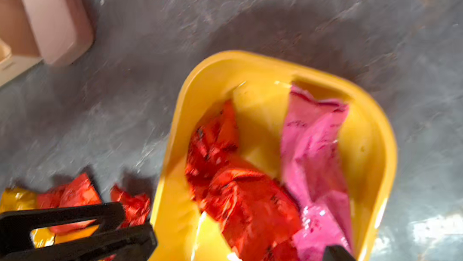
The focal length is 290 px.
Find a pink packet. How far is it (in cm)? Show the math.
Location: (311, 161)
Edge pixels: (282, 176), (343, 174)
Size in the image = sqrt((343 - 282)^2 + (176 - 174)^2) = 61 px
Real size ≈ 4.5 cm
Distance from the camera = focal length * real size / size in the image = 290 * 4.5 / 61 = 21.4 cm
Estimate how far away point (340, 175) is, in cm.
21.8
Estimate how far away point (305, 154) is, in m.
0.214
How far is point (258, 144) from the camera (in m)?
0.279
